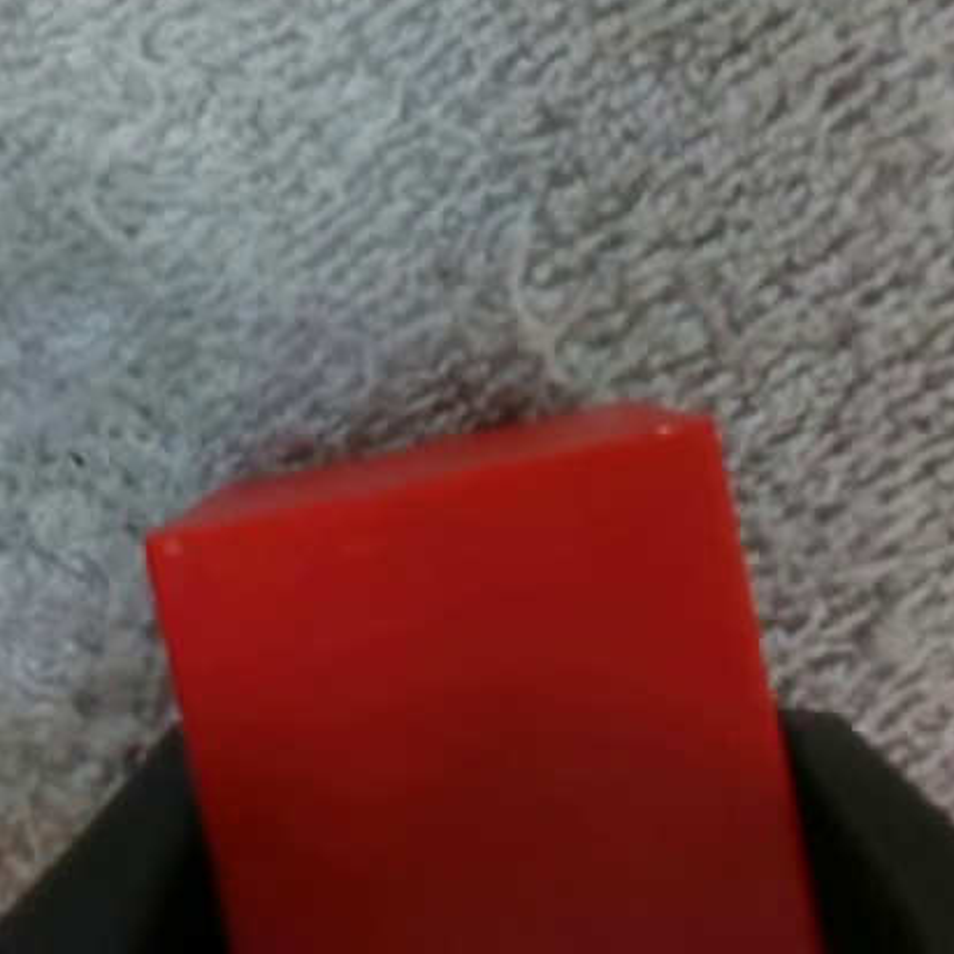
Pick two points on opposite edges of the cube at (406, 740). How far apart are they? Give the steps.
Physical size ≈ 3.8 cm
Edge pixels: (196, 783), (765, 669)
Size in pixels = √((765 - 196)² + (783 - 669)²) = 580 px
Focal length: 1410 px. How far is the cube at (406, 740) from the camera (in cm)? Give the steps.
Distance = focal length · physical size / size in pixels = 1410 · 3.8 / 580 = 9.2 cm
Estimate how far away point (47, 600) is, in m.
0.12
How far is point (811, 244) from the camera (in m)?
0.12
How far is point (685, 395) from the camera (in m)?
0.12
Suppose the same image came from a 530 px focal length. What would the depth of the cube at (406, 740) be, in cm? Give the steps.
Distance = focal length · physical size / size in pixels = 530 · 3.8 / 580 = 3.5 cm
